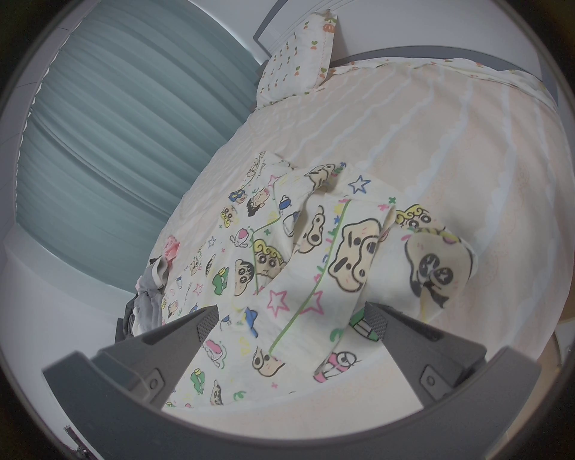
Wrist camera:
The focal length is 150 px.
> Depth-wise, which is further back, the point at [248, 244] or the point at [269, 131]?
The point at [269, 131].
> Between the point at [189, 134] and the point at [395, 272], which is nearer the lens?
The point at [395, 272].
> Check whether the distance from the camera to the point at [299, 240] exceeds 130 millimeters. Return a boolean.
True
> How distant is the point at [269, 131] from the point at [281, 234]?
About 423 millimeters.
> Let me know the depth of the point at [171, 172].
About 1185 millimeters.
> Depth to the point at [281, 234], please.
About 187 millimeters.
